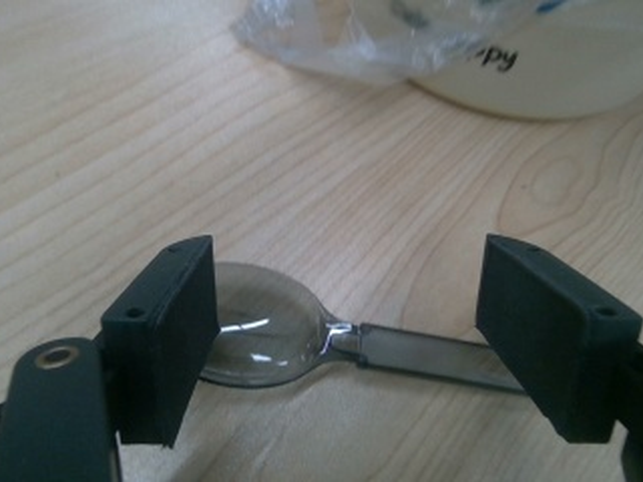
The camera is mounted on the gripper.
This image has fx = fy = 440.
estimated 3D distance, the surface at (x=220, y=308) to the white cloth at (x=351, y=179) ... white cloth not found
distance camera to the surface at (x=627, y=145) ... 15.9 cm
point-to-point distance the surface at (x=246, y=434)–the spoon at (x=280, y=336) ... 2.7 cm
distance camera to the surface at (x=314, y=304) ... 10.9 cm
